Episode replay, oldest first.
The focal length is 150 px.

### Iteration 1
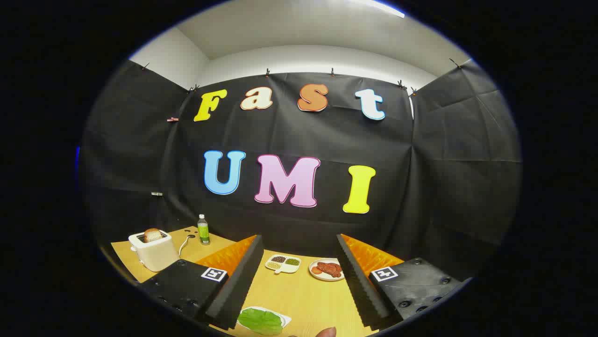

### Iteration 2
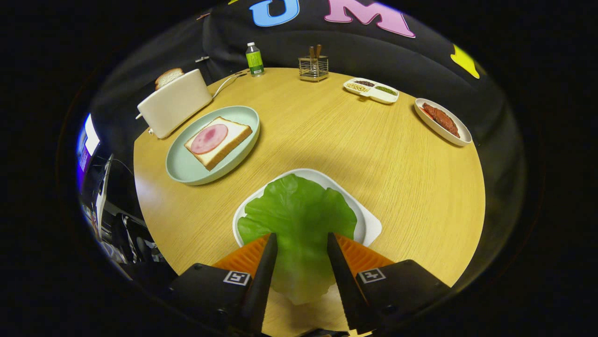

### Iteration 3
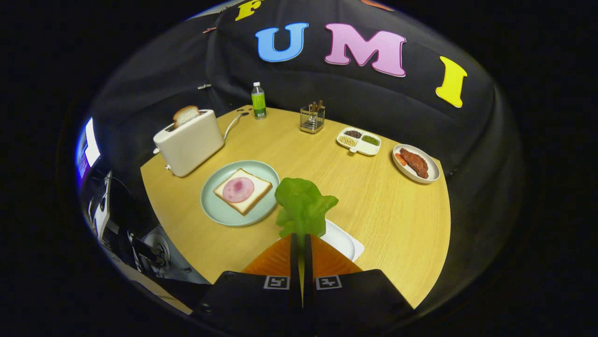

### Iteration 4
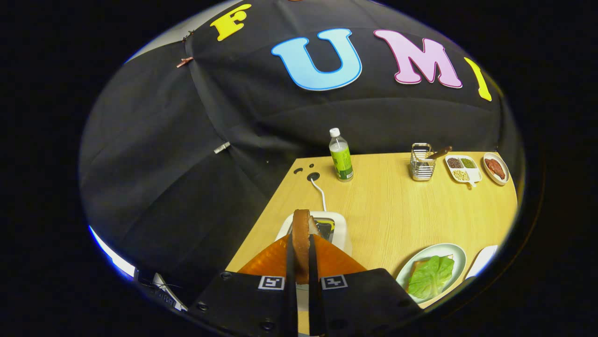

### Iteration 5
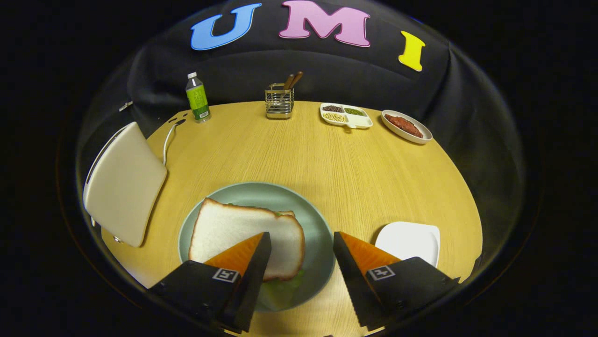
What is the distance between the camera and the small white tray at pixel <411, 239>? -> 18.2 cm.
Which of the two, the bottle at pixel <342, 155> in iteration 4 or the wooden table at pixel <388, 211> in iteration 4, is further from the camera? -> The bottle.
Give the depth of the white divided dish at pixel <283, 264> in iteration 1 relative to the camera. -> 60.1 cm.
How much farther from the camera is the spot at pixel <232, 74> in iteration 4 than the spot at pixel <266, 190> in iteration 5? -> 30.8 cm.
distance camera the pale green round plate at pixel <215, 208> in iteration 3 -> 30.6 cm.
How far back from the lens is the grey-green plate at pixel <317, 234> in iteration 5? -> 18.3 cm.
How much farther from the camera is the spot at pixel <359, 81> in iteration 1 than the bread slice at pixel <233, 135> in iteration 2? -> 59.0 cm.
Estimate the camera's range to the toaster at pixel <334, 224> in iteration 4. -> 23.8 cm.
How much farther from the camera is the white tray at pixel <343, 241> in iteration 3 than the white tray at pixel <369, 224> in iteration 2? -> 10.6 cm.
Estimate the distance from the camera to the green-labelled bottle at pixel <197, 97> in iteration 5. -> 35.3 cm.
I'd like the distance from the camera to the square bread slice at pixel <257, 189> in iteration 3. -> 33.9 cm.
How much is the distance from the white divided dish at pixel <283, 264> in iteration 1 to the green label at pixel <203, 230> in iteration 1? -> 49.4 cm.
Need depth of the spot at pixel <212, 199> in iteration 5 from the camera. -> 18.7 cm.
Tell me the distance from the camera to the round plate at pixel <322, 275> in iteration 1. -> 51.8 cm.
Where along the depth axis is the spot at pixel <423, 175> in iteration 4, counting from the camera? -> 39.8 cm.
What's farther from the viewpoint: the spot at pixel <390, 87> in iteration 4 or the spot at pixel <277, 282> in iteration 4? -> The spot at pixel <390, 87> in iteration 4.
